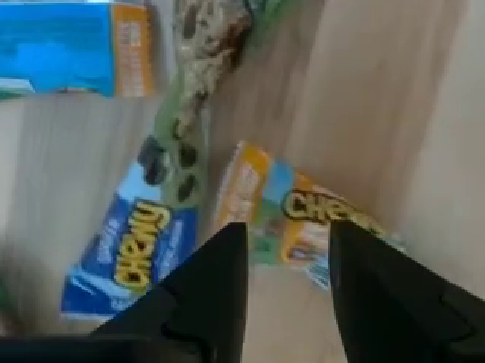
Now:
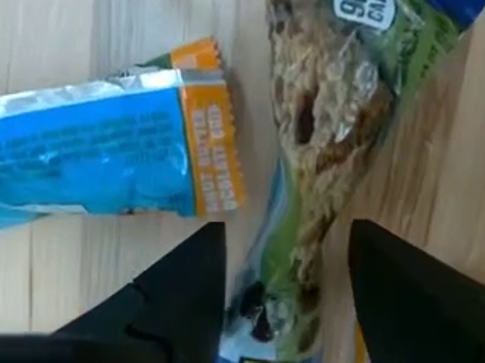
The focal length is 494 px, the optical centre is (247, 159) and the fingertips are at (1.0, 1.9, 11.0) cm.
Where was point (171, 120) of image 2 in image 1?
[101, 25]
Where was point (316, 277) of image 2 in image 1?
[194, 140]
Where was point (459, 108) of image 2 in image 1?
[314, 51]
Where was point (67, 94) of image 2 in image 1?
out of view
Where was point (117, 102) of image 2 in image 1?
[65, 7]
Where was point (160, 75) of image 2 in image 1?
out of view
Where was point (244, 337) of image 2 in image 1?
[138, 180]
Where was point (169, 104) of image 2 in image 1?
[102, 13]
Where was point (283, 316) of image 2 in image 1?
[167, 165]
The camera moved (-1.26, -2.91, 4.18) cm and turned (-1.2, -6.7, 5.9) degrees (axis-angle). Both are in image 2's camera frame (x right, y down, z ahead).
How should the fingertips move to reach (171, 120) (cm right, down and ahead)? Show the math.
Match in image 1: (101, 25)
Lens distortion: small
Corrected for the turn = (101, 25) rotated by (1.2, 6.7, -5.9) degrees = (148, 30)
Disparity in y = 30 − 120 = -90 px
Pixels from centre = 30 − 159 = -129 px
Depth = (focal length × move down − pixels from centre × move ahead) / disparity = (494 × (-2.91) − (-129) × 4.18) / (-90) = (-1437.54 − (-539.22)) / (-90) = -898.32 / (-90) = 10.0 cm
Right of the camera = (x − centre x) × depth / focal length = (171 − 247) × 10.0 / 494 = -1.5 cm
Down from the camera = (y − centre y) × depth / focal length = (120 − 159) × 10.0 / 494 = -0.8 cm
Offset = (right, down, depth) − fingertips = (-1.5, -0.8, 10.0) − (1.0, 1.9, 11.0) = (-2.5, -2.7, -1.0) cm
Between the fingers? no
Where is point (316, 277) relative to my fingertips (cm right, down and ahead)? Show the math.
Match in image 1: (194, 140)
Lens distortion: small
Corrected for the turn = (194, 140) rotated by (1.2, 6.7, -5.9) degrees = (250, 132)
Disparity in y = 132 − 277 = -145 px
Pixels from centre = 132 − 159 = -27 px
Depth = (focal length × move down − pixels from centre × move ahead) / disparity = (494 × (-2.91) − (-27) × 4.18) / (-145) = (-1437.54 − (-112.86)) / (-145) = -1324.68 / (-145) = 9.1 cm
Right of the camera = (x − centre x) × depth / focal length = (316 − 247) × 9.1 / 494 = 1.3 cm
Down from the camera = (y − centre y) × depth / focal length = (277 − 159) × 9.1 / 494 = 2.2 cm
Offset = (right, down, depth) − fingertips = (1.3, 2.2, 9.1) − (1.0, 1.9, 11.0) = (0.3, 0.3, -1.9) cm
Between the fingers? yes
